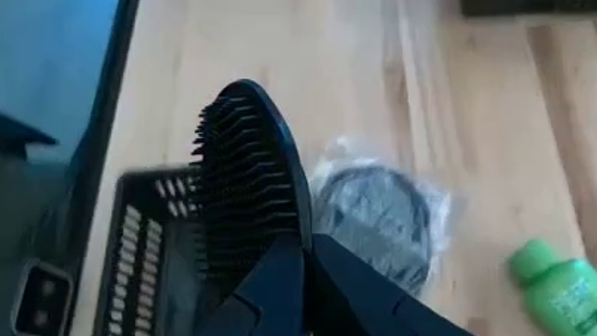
Q1. Which is the more faraway one, the surface at (291,81) or the surface at (568,266)?
A1. The surface at (291,81)

Q2. Need depth of the surface at (395,302) from the camera. Use centimeters.
A2. 7.3 cm

Q3. If I'm looking through this camera, how far away is the surface at (438,290), in centimeters?
A3. 28.3 cm

Q4. Find the real distance, not the image one, between the surface at (438,290) and the surface at (395,302). Use centimeters.
A4. 22.6 cm

Q5. Need the farther of the surface at (174,176) and the surface at (260,168) from the camera.
A5. The surface at (174,176)

Q6. The surface at (89,168) is less than 21 cm from camera, true? Reply YES or NO.
A6. NO

Q7. how far is it the surface at (568,266) to the surface at (174,176)
Use centimeters.
A7. 22.0 cm

Q8. What's the straight distance from the surface at (89,168) over to the surface at (260,168), in centimeters?
A8. 28.2 cm

